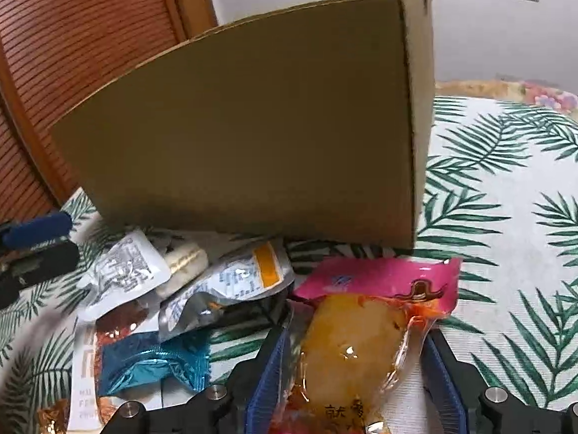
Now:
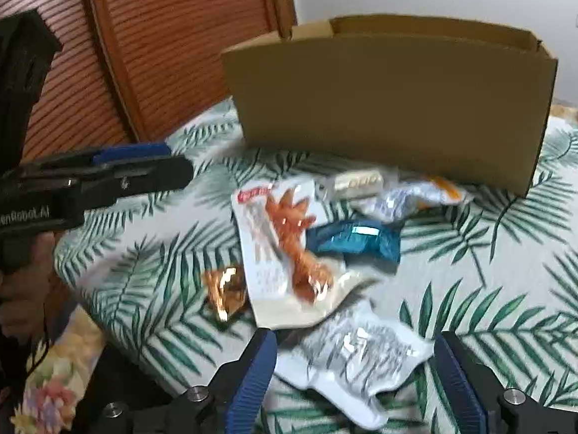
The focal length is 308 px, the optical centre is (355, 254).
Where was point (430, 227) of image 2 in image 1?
[245, 339]
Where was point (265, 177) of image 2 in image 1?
hidden
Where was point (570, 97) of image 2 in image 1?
[514, 72]
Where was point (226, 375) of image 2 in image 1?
on the gripper
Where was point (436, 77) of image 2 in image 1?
[210, 104]
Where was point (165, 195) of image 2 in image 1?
[40, 293]
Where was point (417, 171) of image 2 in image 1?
[255, 237]
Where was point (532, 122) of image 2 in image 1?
[383, 132]
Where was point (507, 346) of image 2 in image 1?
out of view
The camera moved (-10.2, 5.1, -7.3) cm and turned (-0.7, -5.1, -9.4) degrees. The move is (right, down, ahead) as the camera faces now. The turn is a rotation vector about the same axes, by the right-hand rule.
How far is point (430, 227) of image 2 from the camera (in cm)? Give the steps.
Match in image 1: (245, 339)
Lens distortion: too large to triangulate
Depth by eye ≈ 21.9 cm
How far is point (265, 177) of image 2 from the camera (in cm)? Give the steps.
Match in image 1: hidden, so can't triangulate
Depth by eye ≈ 28.6 cm
